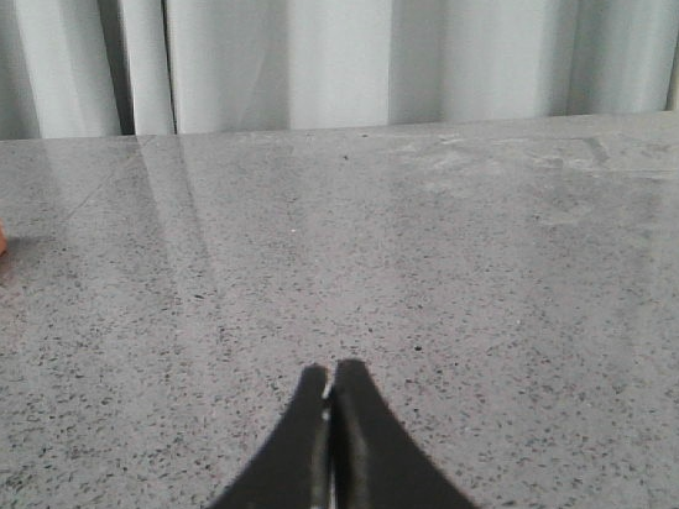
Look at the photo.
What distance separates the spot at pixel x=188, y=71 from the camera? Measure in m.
0.622 m.
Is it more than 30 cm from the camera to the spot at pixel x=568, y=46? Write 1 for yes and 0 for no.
1
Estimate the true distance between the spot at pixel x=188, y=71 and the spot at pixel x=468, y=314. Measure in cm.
44.2 cm.
